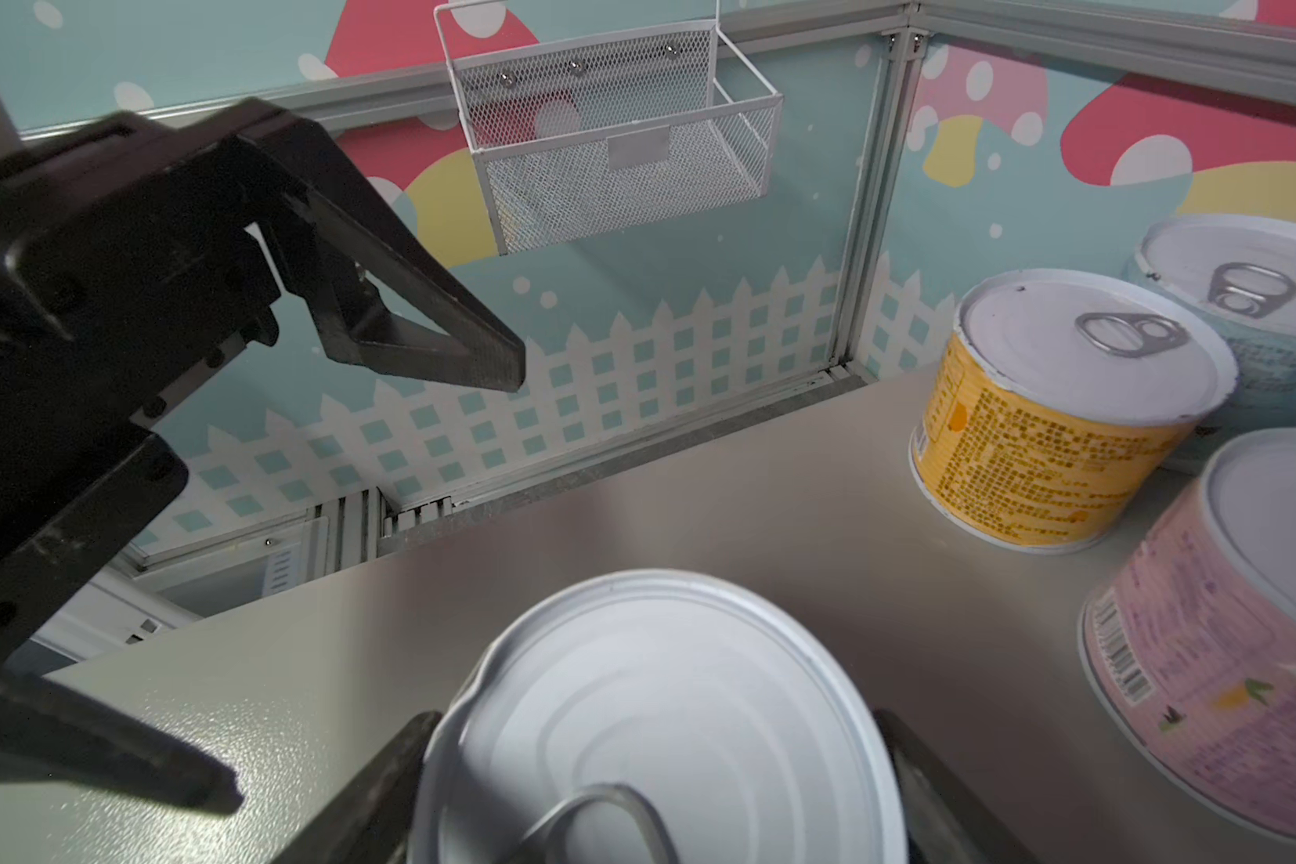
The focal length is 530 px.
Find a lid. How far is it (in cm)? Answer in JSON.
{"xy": [665, 757], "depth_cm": 8.2}
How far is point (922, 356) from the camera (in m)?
0.718
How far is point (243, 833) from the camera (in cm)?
14.7
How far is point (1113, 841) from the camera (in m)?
0.133
